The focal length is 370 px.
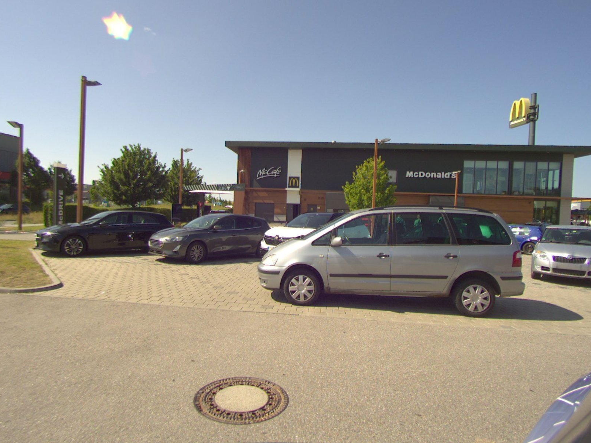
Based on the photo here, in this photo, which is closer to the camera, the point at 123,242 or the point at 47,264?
the point at 47,264

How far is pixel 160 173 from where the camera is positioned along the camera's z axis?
94.8 ft

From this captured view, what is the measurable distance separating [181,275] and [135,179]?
2207 centimetres

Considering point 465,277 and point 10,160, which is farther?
point 10,160

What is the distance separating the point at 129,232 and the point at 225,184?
40.3 ft

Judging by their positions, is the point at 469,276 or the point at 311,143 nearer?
the point at 469,276

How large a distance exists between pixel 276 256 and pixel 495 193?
4098 centimetres

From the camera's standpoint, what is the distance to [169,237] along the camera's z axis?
10236mm

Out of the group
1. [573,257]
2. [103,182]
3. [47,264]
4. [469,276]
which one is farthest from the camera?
[103,182]

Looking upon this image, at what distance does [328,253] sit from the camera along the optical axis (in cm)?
628

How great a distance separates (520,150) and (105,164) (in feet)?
137

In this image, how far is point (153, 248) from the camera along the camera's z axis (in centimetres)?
1045

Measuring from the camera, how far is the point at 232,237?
11.5 m

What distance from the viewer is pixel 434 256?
20.2 feet

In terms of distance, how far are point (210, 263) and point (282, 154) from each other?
34.6m

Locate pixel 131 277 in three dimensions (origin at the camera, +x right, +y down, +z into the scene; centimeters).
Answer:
(-361, 119, 790)

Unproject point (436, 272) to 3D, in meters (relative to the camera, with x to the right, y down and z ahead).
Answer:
(2.30, 0.80, 6.15)

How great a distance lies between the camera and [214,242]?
433 inches

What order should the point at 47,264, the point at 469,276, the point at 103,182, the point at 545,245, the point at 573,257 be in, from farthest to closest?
the point at 103,182, the point at 545,245, the point at 573,257, the point at 47,264, the point at 469,276

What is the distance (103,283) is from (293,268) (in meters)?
3.90

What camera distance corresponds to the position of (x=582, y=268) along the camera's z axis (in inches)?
375

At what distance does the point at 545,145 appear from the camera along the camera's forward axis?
1583 inches

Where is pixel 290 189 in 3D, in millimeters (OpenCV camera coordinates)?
(-608, -3670, 44122)
